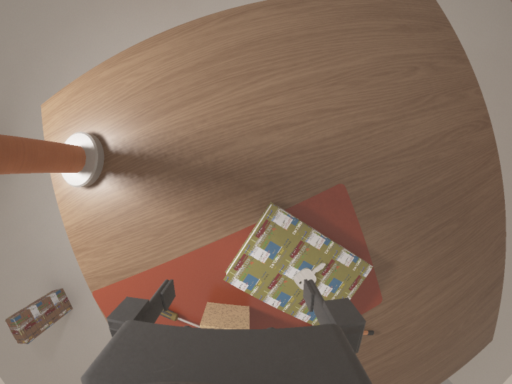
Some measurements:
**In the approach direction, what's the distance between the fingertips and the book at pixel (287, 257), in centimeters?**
Approximately 15.3 centimeters.

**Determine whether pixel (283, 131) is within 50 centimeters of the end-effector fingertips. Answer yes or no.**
yes

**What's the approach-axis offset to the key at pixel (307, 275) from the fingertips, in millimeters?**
About 149 millimeters, forward only.

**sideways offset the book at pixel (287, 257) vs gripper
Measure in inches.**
Roughly 2.3 inches right.

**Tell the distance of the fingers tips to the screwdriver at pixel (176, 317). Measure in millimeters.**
The screwdriver at pixel (176, 317) is 247 millimeters away.

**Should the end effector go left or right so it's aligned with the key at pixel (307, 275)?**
Right, judging by the image.

